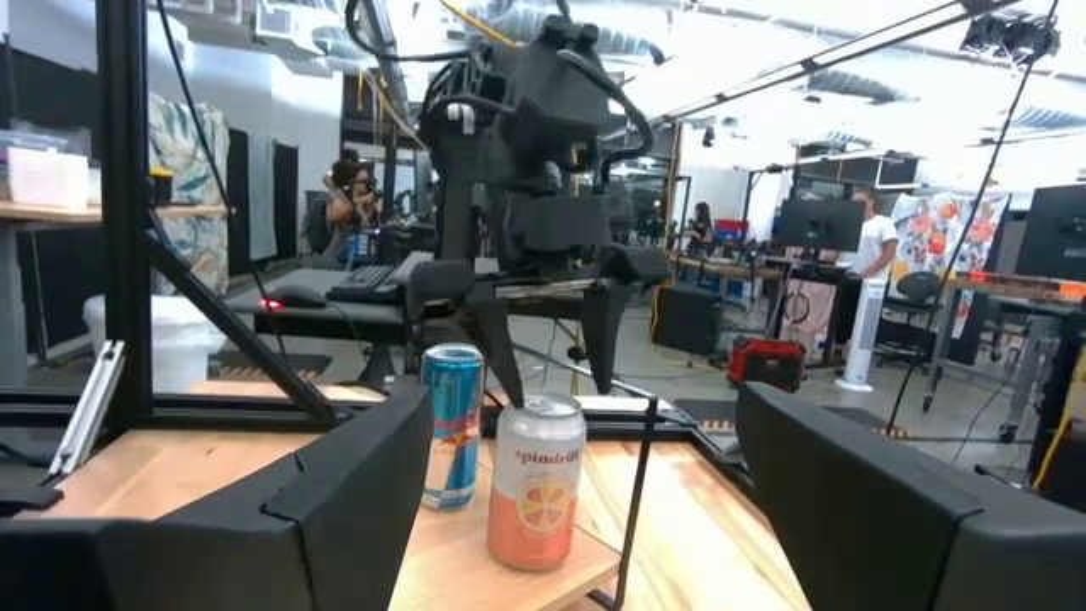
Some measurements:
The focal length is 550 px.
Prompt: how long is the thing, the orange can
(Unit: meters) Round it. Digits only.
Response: 0.13

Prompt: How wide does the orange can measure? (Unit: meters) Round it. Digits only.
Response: 0.06

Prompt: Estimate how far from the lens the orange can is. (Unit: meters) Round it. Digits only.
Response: 0.39

